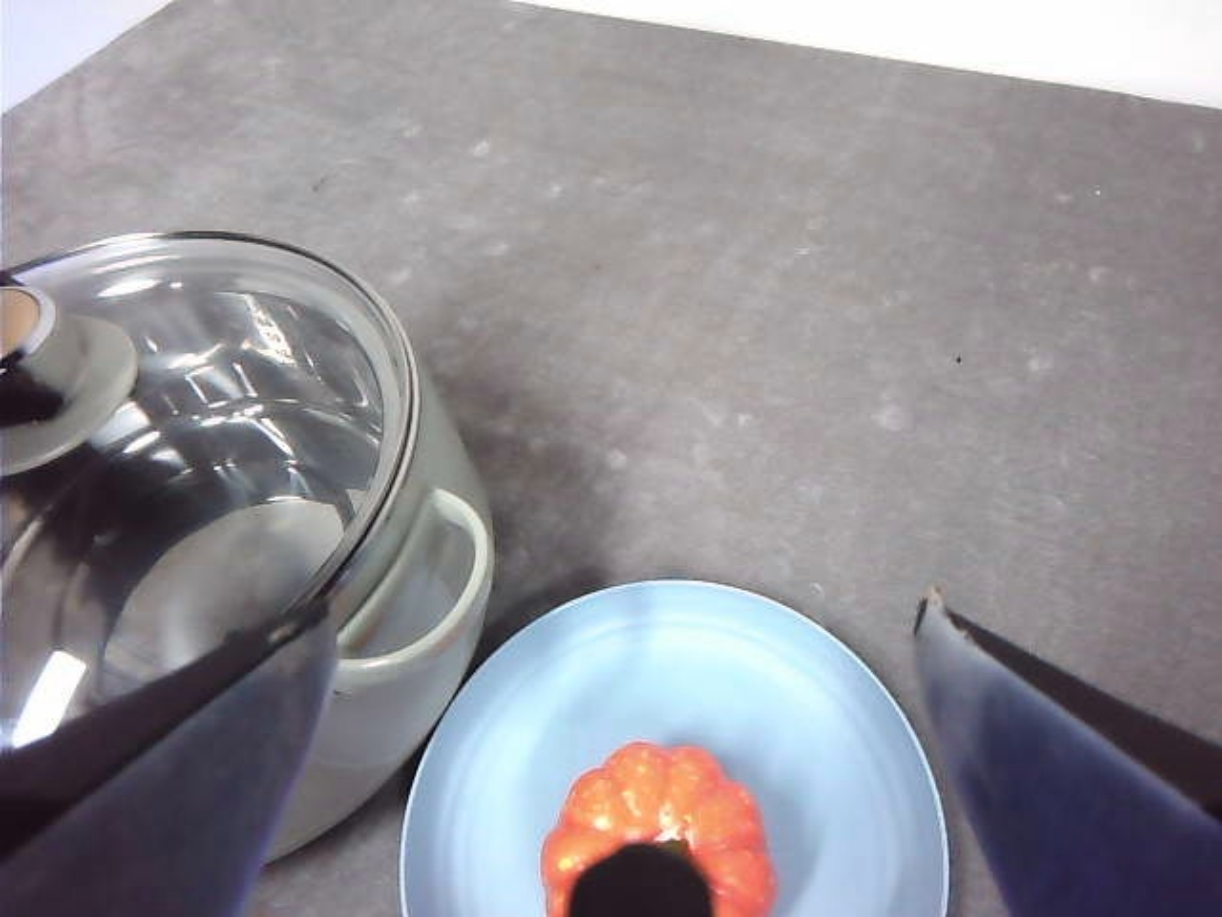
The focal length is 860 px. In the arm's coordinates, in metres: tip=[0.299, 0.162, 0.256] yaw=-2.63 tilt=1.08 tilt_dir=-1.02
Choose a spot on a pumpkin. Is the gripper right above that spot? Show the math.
Pumpkin: at (659, 824)
Where the gripper would land: below the picture
Error right in the picture: about 0.003 m
Error up in the picture: about 0.027 m
Picture right, in the arm's axes = (cos(yaw), sin(yaw)) = (cos(-2.63), sin(-2.63)) = (-0.872, -0.490)
Picture up, in the arm's axes = (-sin(yaw), cos(yaw)) = (0.490, -0.872)
Move = error right * picture right + error up * picture up = 0.003 * (-0.872, -0.490) + 0.027 * (0.490, -0.872) = (0.011, -0.025) m
Target = tip + move = (0.299, 0.162) + (0.011, -0.025) = (0.310, 0.137) m
Length of the move = sqrt(0.011^2 + (-0.025)^2) = 0.027 m
Lined up (within 0.02 m)? 0.027 >= 0.02, so no
